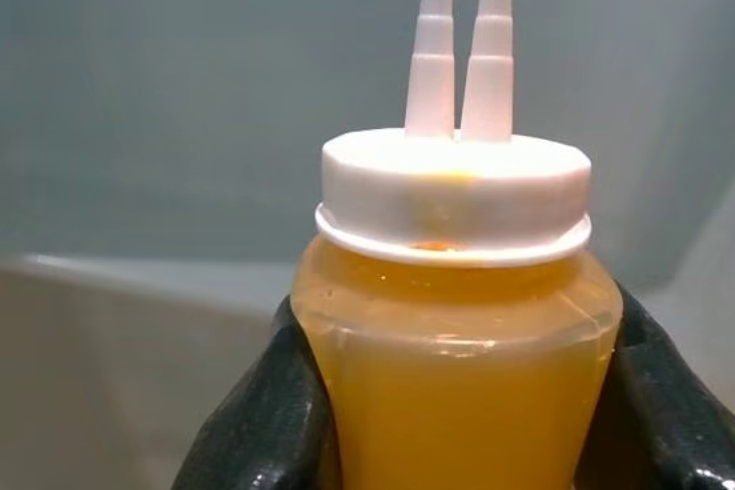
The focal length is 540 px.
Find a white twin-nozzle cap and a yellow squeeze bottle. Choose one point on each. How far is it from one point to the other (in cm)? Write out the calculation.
White twin-nozzle cap: at (433, 193), depth ≈ 5.7 cm
Yellow squeeze bottle: at (456, 306), depth ≈ 6.0 cm
Difference across the image ≈ 1.3 cm
Depth difference = 6.0 - 5.7 = 0.3 cm
Distance = √(difference across the image² + depth difference²) = √(1.3² + 0.3²) = 1.3 cm
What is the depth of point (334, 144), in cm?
6.6
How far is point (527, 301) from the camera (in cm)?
6.2
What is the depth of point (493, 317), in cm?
5.9
